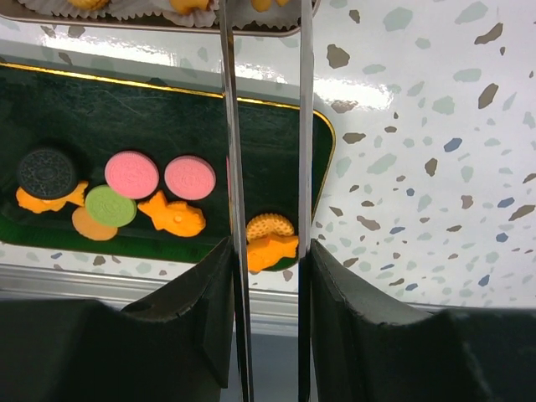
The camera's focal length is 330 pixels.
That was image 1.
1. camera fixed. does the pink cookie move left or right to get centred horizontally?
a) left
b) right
b
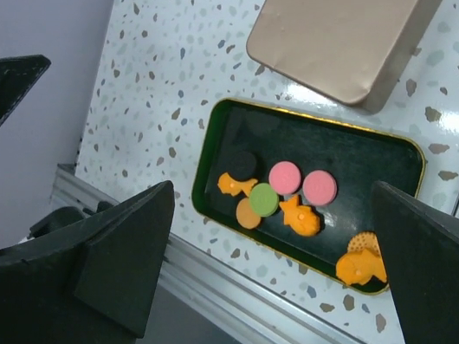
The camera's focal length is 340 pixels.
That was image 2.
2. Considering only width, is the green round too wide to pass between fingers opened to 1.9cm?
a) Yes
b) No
a
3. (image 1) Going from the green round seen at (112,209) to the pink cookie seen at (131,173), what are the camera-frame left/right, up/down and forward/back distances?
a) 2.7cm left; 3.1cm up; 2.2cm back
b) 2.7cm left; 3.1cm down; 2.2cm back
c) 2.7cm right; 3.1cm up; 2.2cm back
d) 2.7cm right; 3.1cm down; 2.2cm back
c
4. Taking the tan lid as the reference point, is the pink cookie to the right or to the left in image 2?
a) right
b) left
b
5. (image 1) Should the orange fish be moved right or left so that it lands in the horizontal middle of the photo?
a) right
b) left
a
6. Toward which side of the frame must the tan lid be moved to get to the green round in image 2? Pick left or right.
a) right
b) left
b
